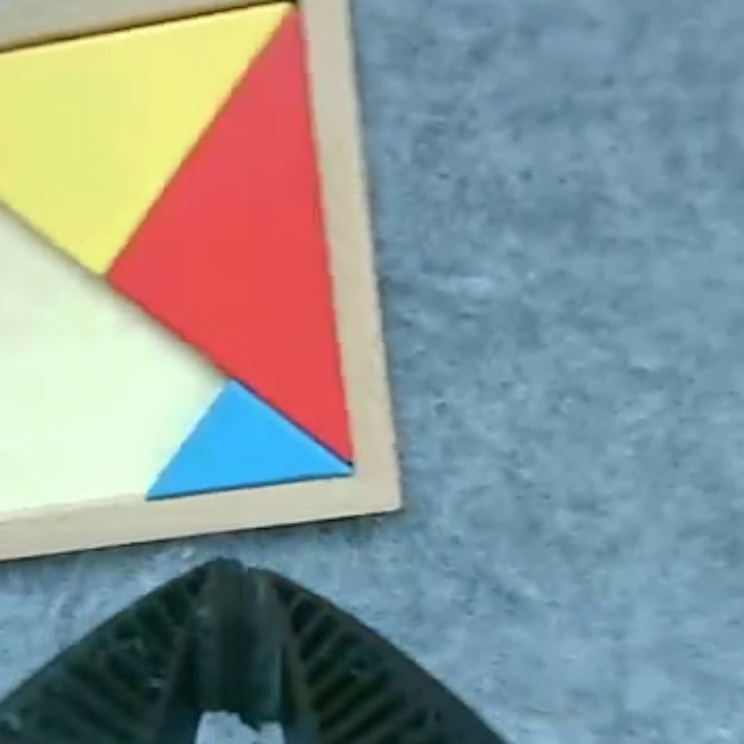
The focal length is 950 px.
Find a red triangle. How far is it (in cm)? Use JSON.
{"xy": [251, 255], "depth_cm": 20.7}
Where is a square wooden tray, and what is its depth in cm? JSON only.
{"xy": [62, 11], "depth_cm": 20.5}
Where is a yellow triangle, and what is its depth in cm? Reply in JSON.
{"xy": [74, 114], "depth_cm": 20.7}
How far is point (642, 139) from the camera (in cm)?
20.1
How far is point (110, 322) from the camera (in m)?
0.221
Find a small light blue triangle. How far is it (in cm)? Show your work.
Position in the image: (244, 448)
Edges: (236, 383), (249, 487)
Size in pixels = √((249 − 236)² + (487 − 383)²) = 105 px
Actual size ≈ 2.4 cm
Distance = focal length × actual size / size in pixels = 950 × 2.4 / 105 = 21.7 cm
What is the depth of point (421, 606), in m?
0.226
